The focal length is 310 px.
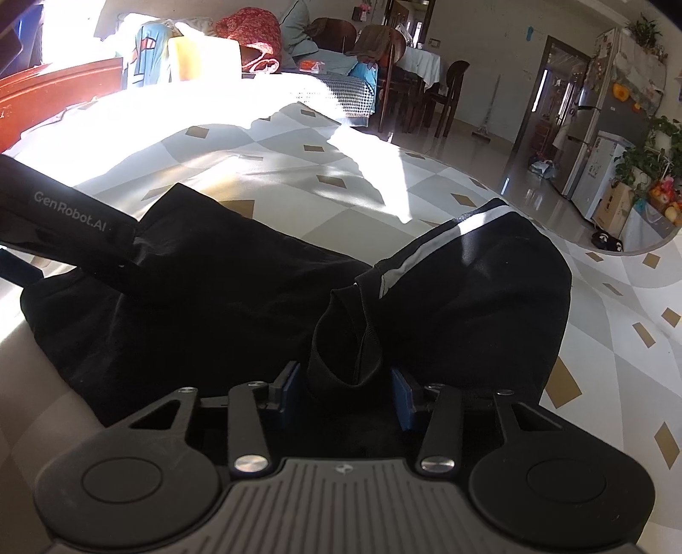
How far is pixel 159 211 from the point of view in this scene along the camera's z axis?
0.804ft

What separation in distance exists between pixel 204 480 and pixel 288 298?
0.536 ft

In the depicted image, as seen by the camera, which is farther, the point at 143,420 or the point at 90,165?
the point at 90,165

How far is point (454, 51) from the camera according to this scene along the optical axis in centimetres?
330.6

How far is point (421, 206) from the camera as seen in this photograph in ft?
1.510

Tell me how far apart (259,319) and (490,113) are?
483.0 cm

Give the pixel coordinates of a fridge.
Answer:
[597,127]

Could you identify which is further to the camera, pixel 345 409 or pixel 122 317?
pixel 122 317

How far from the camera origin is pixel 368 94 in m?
1.814

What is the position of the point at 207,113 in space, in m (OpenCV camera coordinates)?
(-0.311, -0.419, 0.592)

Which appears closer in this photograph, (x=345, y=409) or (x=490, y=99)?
(x=345, y=409)

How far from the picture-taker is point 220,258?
0.216 m

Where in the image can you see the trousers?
(341,341)

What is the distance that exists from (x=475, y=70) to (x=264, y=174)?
4.647 meters

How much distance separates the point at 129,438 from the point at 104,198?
0.448 m

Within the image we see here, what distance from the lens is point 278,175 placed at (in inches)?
16.68

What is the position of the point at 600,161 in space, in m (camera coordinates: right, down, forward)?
(1.973, -1.036, 1.669)

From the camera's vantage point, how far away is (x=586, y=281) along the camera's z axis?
42.2 centimetres

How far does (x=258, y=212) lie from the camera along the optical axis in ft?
1.028
